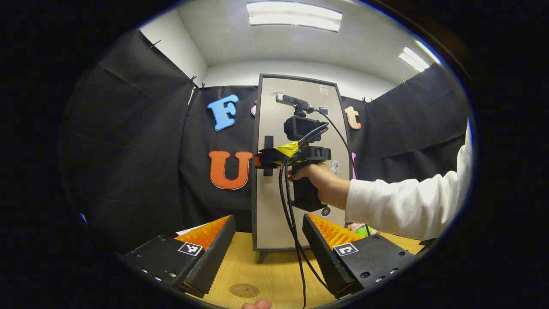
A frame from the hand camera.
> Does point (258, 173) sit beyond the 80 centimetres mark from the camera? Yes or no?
no
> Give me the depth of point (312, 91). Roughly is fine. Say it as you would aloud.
fifty-seven centimetres
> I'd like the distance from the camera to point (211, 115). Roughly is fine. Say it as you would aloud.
one hundred three centimetres
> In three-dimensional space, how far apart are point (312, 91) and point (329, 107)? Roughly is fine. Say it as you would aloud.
twelve centimetres
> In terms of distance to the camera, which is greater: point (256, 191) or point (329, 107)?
point (329, 107)
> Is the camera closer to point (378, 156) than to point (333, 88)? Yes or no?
no
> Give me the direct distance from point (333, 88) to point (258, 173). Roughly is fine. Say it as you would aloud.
sixty centimetres
